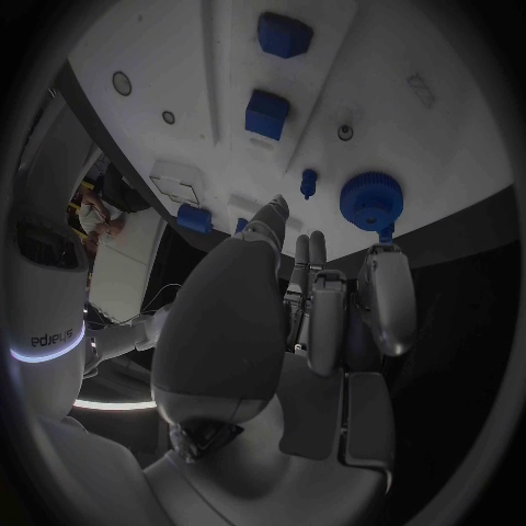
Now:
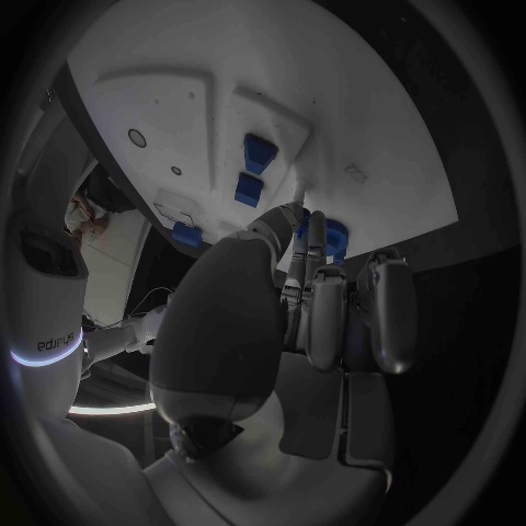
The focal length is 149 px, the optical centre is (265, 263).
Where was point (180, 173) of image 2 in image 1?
[173, 121]
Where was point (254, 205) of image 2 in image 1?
[277, 134]
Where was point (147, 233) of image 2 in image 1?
[162, 233]
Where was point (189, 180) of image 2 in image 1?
[184, 128]
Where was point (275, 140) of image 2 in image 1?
[307, 19]
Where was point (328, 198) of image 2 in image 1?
[381, 136]
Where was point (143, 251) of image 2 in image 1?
[158, 250]
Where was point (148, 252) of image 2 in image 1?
[164, 251]
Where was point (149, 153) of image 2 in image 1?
[136, 101]
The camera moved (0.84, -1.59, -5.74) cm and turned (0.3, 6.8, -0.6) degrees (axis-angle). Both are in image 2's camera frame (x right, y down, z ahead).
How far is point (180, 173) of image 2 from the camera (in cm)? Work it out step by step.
In image 1: (173, 121)
Lens distortion: too large to triangulate
Depth ≈ 13.5 cm
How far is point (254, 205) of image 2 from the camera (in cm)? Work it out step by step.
In image 1: (277, 134)
Lens distortion: too large to triangulate
Depth ≈ 12.9 cm
